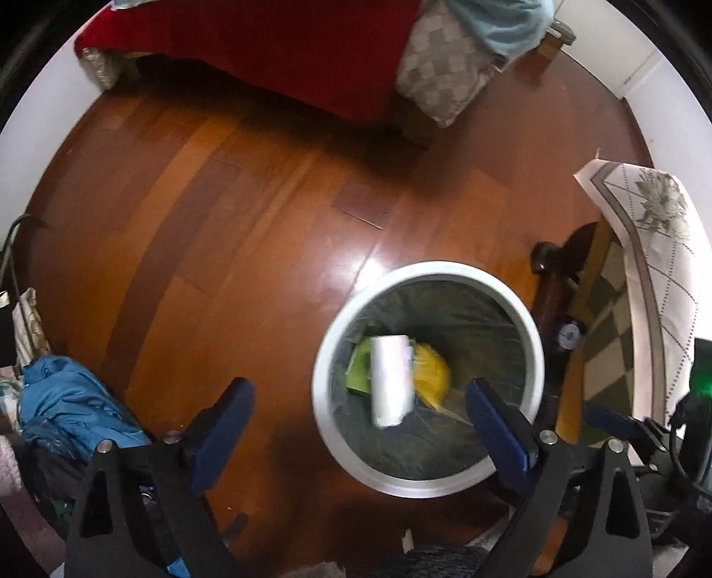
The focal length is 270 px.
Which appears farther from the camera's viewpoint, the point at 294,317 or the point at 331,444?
the point at 294,317

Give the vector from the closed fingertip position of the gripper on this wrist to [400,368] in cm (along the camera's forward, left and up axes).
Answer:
(23.4, -5.8, -5.8)

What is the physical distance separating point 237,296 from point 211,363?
0.147 meters

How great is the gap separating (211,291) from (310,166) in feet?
1.153

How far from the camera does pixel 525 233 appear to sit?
1.891 feet

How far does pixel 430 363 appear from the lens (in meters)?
0.429

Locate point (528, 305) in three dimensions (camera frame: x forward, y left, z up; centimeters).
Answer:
(54.7, -39.7, -0.8)

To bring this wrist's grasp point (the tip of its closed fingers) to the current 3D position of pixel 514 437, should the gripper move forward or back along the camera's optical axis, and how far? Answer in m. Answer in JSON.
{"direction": "back", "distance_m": 0.061}

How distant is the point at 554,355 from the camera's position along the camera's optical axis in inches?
17.58

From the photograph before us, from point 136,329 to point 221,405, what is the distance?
0.605 m

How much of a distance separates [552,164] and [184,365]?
116.3 cm

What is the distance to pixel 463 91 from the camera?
0.320 m

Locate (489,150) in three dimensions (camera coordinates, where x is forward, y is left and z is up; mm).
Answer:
(608, -364, 418)

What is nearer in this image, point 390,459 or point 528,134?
point 390,459

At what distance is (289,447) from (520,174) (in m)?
0.889

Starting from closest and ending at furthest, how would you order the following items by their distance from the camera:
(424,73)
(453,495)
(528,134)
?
(424,73) → (453,495) → (528,134)

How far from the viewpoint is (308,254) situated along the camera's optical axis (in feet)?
1.737

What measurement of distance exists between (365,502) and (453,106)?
78.3 centimetres

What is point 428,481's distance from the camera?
0.774 ft

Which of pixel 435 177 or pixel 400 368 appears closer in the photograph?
pixel 400 368

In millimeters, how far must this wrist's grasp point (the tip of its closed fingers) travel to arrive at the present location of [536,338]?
226

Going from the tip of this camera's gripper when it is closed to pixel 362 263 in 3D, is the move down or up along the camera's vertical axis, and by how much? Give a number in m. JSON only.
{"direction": "up", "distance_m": 0.110}

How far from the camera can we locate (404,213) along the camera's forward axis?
0.556m

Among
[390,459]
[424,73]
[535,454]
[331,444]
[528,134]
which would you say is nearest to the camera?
[535,454]

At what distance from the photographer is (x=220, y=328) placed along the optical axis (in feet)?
1.627

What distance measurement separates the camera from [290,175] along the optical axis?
21.70 inches

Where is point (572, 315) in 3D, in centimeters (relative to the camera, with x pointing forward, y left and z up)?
(45.2, -46.1, -3.0)
